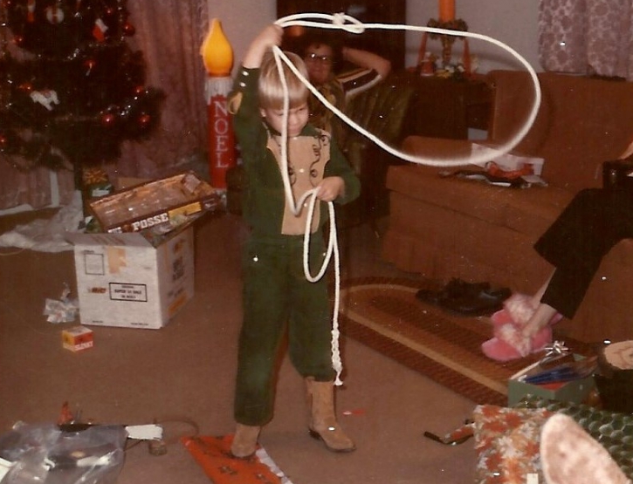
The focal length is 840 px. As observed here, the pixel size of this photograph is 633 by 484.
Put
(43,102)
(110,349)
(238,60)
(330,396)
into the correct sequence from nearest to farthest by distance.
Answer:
(330,396) → (110,349) → (43,102) → (238,60)

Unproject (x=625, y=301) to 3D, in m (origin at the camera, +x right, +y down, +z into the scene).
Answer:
(0.97, 0.19, 2.61)

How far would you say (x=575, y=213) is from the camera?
2.63m

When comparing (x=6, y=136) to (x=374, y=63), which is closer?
(x=374, y=63)

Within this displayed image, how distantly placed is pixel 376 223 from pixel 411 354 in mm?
1302

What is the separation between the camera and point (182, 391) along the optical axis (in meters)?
2.52

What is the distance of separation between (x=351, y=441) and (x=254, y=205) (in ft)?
2.25

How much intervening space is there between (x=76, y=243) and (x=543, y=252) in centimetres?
155

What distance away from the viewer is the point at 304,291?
6.65 ft

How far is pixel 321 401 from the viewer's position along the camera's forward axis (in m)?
2.20

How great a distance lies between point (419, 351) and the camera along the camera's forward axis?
274 centimetres

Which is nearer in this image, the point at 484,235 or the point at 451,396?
the point at 451,396

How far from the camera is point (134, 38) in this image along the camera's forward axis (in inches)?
167

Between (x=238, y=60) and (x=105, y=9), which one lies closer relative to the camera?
(x=105, y=9)

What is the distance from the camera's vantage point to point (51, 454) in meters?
1.99

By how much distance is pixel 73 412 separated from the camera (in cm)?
239

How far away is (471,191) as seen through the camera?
3112 mm

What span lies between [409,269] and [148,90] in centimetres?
143

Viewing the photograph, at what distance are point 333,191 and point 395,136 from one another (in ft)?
5.79

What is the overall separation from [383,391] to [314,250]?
0.66m

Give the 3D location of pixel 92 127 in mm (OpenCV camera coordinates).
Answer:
(-972, -497, 3697)

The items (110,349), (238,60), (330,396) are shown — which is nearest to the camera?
(330,396)

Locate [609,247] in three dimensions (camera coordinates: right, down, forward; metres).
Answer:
(0.92, 0.02, 2.61)
